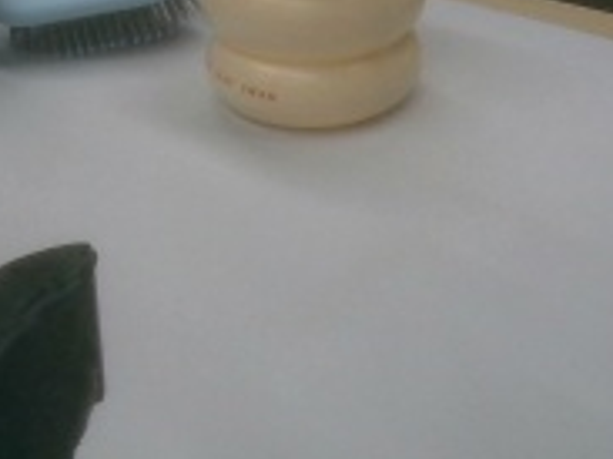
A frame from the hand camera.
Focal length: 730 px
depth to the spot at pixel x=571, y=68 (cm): 38
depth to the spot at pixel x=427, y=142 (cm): 33
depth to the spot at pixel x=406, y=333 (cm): 23
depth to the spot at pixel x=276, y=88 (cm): 32
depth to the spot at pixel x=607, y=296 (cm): 24
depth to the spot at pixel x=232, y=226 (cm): 28
